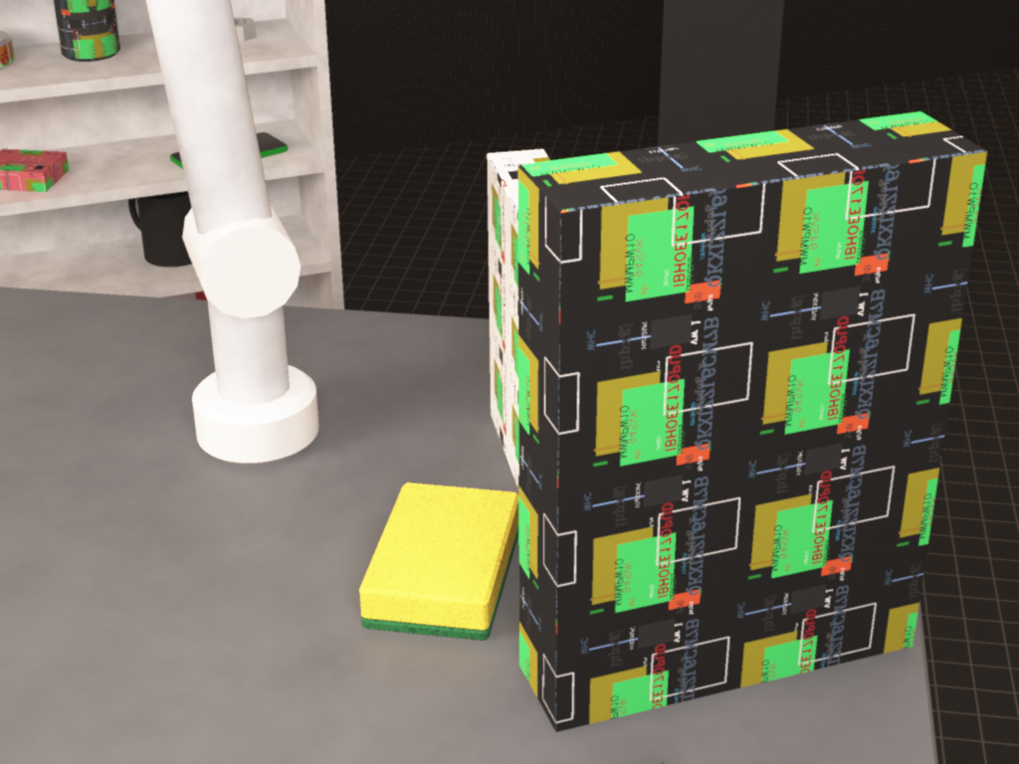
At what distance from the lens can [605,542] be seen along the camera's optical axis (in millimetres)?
712

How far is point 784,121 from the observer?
3.509 m

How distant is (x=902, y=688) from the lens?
784mm

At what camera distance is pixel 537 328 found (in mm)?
679

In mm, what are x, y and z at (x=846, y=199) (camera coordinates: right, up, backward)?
(142, 77, -667)

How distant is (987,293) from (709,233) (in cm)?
223.1

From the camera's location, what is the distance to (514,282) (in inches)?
34.76

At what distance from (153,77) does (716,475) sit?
56.01 inches

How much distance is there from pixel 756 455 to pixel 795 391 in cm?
3.4

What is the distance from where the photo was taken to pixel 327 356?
1090 mm

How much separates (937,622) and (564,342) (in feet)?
4.694

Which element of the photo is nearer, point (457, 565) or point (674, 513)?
point (674, 513)

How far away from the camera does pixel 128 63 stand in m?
1.998

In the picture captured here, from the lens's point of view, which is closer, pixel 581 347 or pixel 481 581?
pixel 581 347

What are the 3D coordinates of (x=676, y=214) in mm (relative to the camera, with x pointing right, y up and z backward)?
(68, 68, -643)

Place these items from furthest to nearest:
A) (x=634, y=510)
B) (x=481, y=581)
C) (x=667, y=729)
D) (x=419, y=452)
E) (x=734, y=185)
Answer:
(x=419, y=452) → (x=481, y=581) → (x=667, y=729) → (x=634, y=510) → (x=734, y=185)

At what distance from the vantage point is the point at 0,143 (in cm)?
211.2

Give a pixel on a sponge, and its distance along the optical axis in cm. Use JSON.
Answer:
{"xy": [442, 562], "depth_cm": 83.5}
